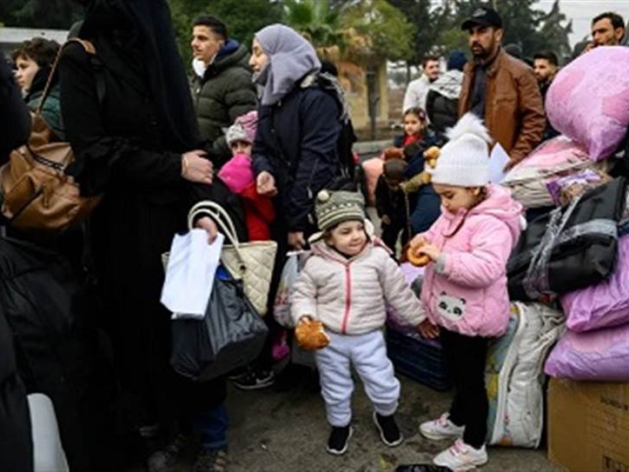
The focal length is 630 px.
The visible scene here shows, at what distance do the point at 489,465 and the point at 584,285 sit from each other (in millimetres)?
896

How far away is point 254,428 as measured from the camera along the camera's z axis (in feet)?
10.4

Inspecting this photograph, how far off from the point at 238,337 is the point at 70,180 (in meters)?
0.92

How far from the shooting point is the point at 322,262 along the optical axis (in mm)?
2890

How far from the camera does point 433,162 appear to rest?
2691 millimetres

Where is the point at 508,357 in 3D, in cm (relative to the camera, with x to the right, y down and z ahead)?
(85, 53, 275)

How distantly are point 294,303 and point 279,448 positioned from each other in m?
0.72

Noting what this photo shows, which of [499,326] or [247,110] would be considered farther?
[247,110]

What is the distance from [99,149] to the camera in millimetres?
2466

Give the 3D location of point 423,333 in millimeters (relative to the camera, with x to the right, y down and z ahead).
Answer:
(519, 463, 2999)

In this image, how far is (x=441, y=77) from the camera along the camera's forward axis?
5360 millimetres

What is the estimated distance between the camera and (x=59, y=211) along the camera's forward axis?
2513mm

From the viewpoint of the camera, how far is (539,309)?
9.29 feet

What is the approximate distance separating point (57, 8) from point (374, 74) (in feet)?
42.5

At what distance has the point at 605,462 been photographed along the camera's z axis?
243 centimetres

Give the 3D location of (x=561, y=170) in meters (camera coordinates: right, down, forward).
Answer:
(1.25, -0.33, 3.17)

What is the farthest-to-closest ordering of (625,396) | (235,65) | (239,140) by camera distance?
1. (235,65)
2. (239,140)
3. (625,396)

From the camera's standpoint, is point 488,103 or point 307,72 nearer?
point 307,72

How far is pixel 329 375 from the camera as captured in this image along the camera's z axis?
9.48 ft

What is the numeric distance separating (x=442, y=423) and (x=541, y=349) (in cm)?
59

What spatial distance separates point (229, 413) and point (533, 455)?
152 cm

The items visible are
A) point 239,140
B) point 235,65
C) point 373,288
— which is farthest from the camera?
point 235,65

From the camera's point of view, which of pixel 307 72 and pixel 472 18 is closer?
pixel 307 72
